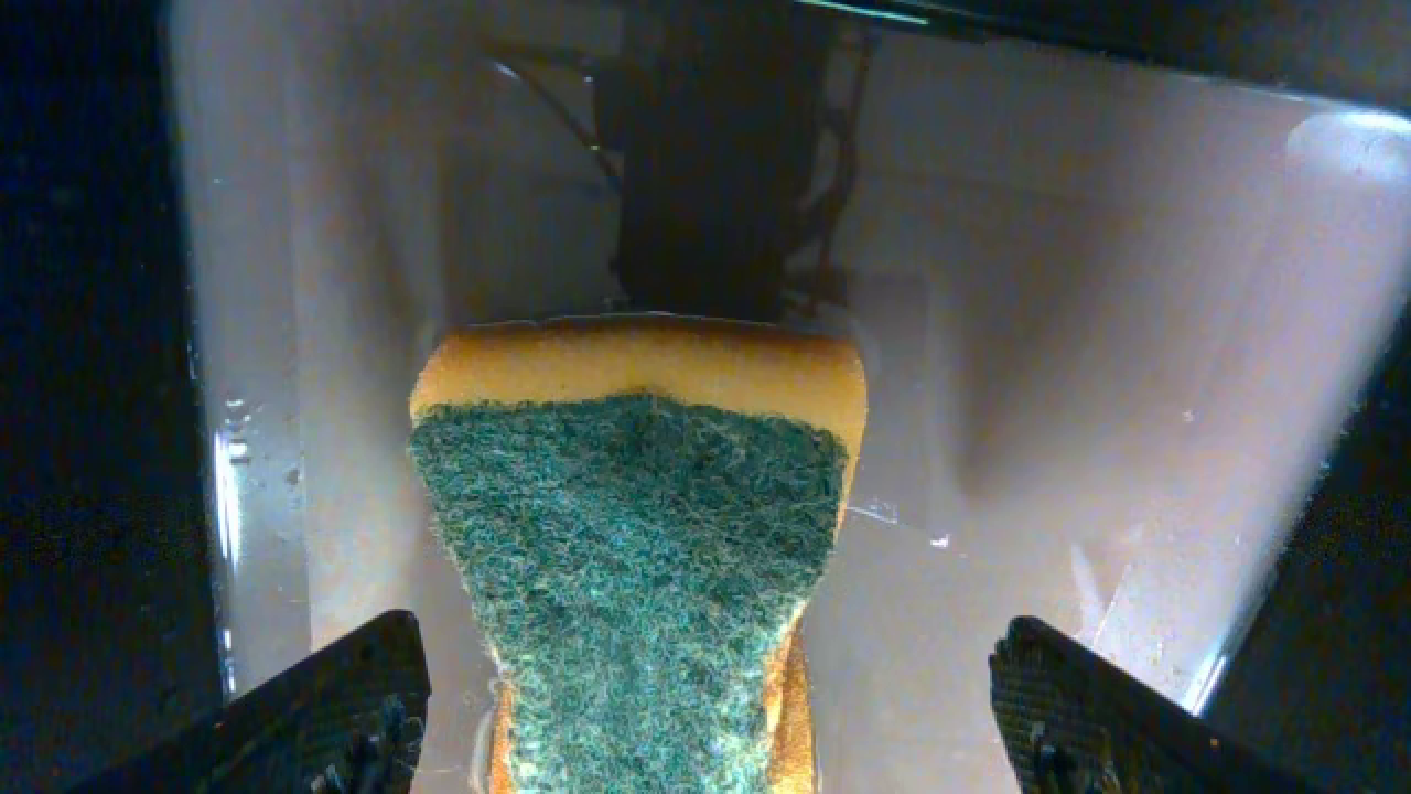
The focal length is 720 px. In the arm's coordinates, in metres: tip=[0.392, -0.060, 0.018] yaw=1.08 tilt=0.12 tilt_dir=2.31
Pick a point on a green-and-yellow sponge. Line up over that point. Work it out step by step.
Green-and-yellow sponge: at (629, 530)
Spot straight below the gripper: (704, 652)
Offset right in the image ≈ -0.009 m
Offset up in the image ≈ 0.023 m
Image right, in the arm's axes = (cos(yaw), sin(yaw)) = (cos(1.08), sin(1.08)) = (0.471, 0.882)
Image up, in the arm's axes = (-sin(yaw), cos(yaw)) = (-0.882, 0.471)
Move = offset right × image right + offset up × image up = -0.009 × (0.471, 0.882) + 0.023 × (-0.882, 0.471) = (-0.025, 0.003) m
Goal = tip + move = (0.392, -0.060) + (-0.025, 0.003) = (0.367, -0.057) m
Length of the move = √((-0.025)² + 0.003²) = 0.025 m
Lined up before the move (within 0.02 m)? 0.025 ≥ 0.02, so no
